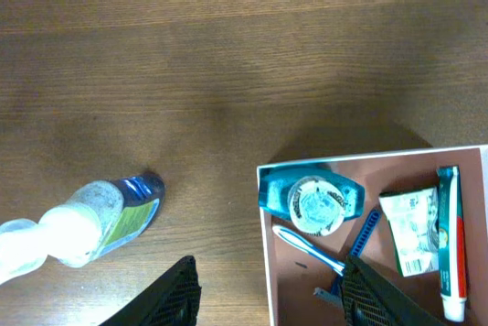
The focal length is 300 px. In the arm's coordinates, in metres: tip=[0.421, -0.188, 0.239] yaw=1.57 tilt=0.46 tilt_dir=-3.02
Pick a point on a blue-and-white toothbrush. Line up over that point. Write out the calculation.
Blue-and-white toothbrush: at (289, 236)
Spot straight below the gripper: (281, 214)
Error right in the picture ≈ 0.005 m
Error up in the picture ≈ -0.044 m
Picture right, in the arm's axes = (cos(yaw), sin(yaw)) = (cos(1.57), sin(1.57)) = (0.001, 1.000)
Picture up, in the arm's axes = (-sin(yaw), cos(yaw)) = (-1.000, 0.001)
Move = error right * picture right + error up * picture up = 0.005 * (0.001, 1.000) + (-0.044) * (-1.000, 0.001) = (0.044, 0.005) m
Target = tip + move = (0.421, -0.188) + (0.044, 0.005) = (0.465, -0.183) m
Length of the move = sqrt(0.044^2 + 0.005^2) = 0.044 m
Lined up to begin with (within 0.02 m)? 0.044 >= 0.02, so no
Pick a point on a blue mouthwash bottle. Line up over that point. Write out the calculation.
Blue mouthwash bottle: at (312, 197)
Spot straight below the gripper: (281, 214)
Error right in the picture ≈ 0.019 m
Error up in the picture ≈ 0.016 m
Picture right, in the arm's axes = (cos(yaw), sin(yaw)) = (cos(1.57), sin(1.57)) = (0.001, 1.000)
Picture up, in the arm's axes = (-sin(yaw), cos(yaw)) = (-1.000, 0.001)
Move = error right * picture right + error up * picture up = 0.019 * (0.001, 1.000) + 0.016 * (-1.000, 0.001) = (-0.016, 0.019) m
Target = tip + move = (0.421, -0.188) + (-0.016, 0.019) = (0.405, -0.169) m
Length of the move = sqrt((-0.016)^2 + 0.019^2) = 0.025 m
Lined up to begin with (within 0.02 m)? 0.025 >= 0.02, so no
